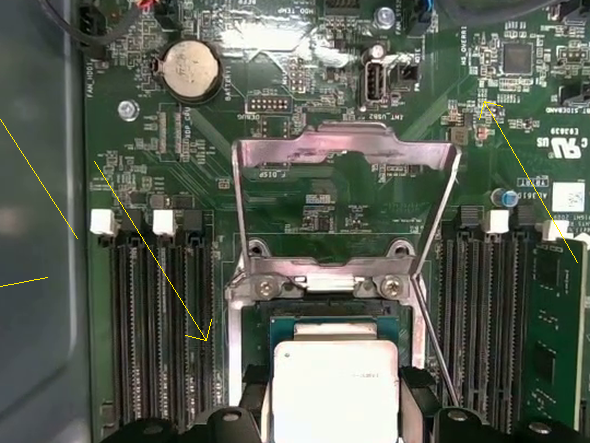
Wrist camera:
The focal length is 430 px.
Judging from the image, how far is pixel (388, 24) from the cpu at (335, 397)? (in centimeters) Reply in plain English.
They're about 13.5 cm apart.
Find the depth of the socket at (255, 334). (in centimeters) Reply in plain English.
It's 16.7 cm away.
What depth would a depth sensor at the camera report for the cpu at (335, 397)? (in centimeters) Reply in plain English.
Depth: 14.2 cm.
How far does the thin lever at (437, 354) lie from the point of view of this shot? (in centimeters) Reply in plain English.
Approximately 16.8 cm.
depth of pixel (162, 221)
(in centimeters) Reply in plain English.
It's roughly 14.7 cm from the lens.
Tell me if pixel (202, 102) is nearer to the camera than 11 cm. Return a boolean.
false
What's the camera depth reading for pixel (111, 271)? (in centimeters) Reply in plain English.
Approximately 16.4 cm.
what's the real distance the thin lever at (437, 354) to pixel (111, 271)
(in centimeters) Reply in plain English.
Somewhere around 12.9 cm.
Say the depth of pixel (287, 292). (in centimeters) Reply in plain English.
Maybe 16.3 cm.
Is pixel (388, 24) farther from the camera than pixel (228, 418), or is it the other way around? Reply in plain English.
That's pixel (388, 24).
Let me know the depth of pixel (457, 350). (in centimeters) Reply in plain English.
Around 16.8 cm.
